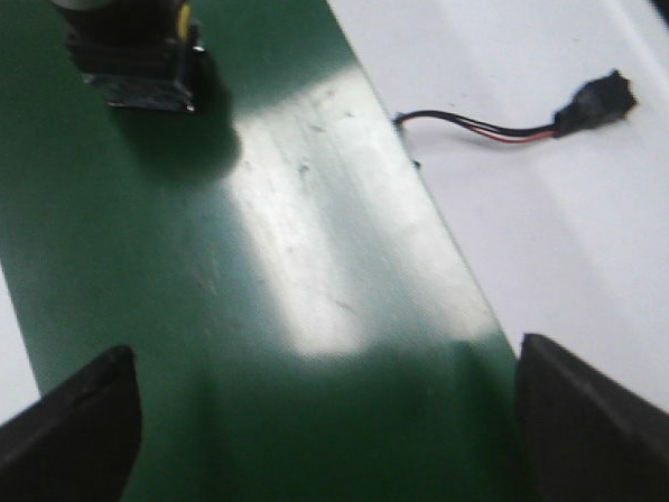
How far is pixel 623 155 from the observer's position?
0.274 m

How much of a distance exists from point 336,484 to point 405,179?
103 millimetres

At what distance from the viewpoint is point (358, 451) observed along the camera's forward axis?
178 mm

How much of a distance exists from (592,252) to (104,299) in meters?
0.214

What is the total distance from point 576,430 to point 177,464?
0.127 m

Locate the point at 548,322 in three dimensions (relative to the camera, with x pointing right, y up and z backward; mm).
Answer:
(97, -32, -256)

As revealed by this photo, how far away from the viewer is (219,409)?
0.590ft

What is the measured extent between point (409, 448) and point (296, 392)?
40 millimetres

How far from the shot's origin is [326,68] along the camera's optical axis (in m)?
0.206

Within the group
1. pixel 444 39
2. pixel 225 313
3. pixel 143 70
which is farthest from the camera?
pixel 444 39

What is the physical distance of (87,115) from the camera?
0.660 ft

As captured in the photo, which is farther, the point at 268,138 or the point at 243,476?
the point at 268,138

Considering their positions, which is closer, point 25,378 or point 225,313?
point 225,313

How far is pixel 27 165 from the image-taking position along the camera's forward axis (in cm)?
19.7

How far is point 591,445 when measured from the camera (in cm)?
8.9

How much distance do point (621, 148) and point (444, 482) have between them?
7.49 inches

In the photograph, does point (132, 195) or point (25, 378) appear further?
point (25, 378)

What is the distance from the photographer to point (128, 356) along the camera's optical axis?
108mm

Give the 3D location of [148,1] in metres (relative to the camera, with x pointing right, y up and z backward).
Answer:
(-0.051, 0.069, -0.150)

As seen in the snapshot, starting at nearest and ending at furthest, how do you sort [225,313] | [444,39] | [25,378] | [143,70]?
[143,70] < [225,313] < [25,378] < [444,39]

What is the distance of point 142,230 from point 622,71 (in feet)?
0.811

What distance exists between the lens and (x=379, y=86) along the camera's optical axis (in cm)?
27.9

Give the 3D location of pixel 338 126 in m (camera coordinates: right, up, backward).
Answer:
(0.002, 0.046, -0.201)
